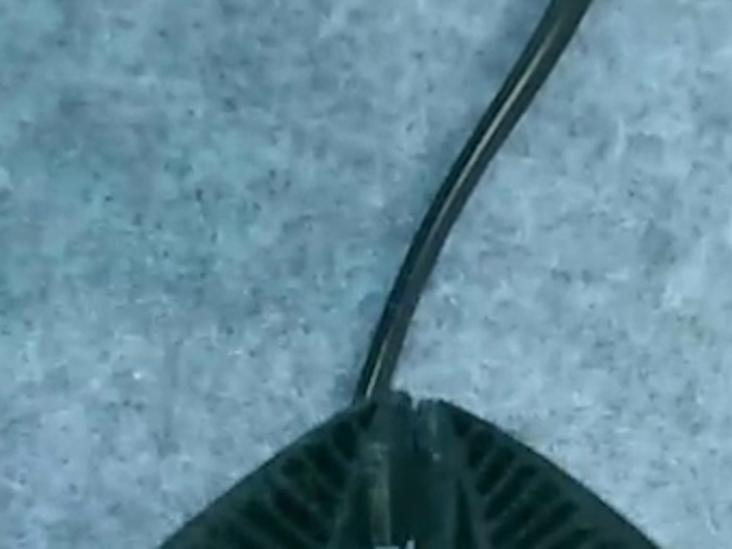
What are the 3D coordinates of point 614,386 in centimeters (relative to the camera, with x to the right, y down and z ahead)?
(3.7, 1.7, 14.1)

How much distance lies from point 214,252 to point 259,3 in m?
0.036

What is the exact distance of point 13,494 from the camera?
0.154m

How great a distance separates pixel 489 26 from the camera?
132 millimetres

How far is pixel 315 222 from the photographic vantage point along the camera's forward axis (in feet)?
0.462

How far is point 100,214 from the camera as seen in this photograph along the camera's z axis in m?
0.144

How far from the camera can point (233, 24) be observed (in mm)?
136

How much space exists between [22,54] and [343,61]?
4.4 centimetres

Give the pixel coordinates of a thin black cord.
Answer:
[472, 162]

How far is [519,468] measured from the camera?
11.3cm

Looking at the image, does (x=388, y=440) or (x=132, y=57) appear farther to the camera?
(x=132, y=57)

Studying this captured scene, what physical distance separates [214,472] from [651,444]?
66 millimetres

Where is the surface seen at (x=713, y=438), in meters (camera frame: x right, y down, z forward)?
(0.052, 0.025, 0.141)

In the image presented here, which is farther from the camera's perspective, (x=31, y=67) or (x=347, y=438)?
(x=31, y=67)

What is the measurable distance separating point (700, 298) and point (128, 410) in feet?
0.281

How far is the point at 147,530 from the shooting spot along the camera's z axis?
0.504ft

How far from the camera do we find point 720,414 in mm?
140
